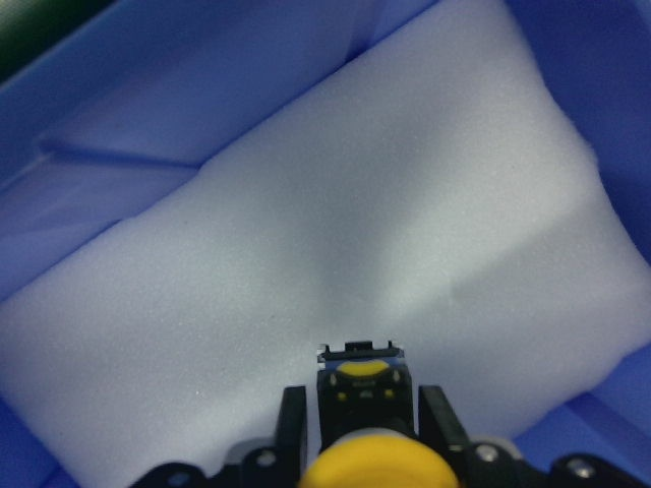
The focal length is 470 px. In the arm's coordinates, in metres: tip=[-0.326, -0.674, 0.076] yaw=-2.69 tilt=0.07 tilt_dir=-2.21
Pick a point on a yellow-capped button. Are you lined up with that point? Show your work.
Yellow-capped button: pixel (365, 463)
Spot straight below the gripper: (344, 355)
Gap right in the picture ≈ -0.005 m (measured parallel to the ground, though from here the point appears right of the landing spot)
Gap up in the picture ≈ 0.010 m (measured parallel to the ground, though from here the point appears below the landing spot)
Picture right, in the arm's axes = (cos(yaw), sin(yaw)) = (cos(-2.69), sin(-2.69)) = (-0.900, -0.436)
Picture up, in the arm's axes = (-sin(yaw), cos(yaw)) = (0.436, -0.900)
Move = gap right · picture right + gap up · picture up = -0.005 · (-0.900, -0.436) + 0.010 · (0.436, -0.900) = (0.009, -0.007) m
Goal = tip + move = (-0.326, -0.674) + (0.009, -0.007) = (-0.317, -0.681) m
Distance to move = √(0.009² + (-0.007)²) = 0.011 m
Lined up (within 0.02 m)? 0.011 < 0.02, so yes
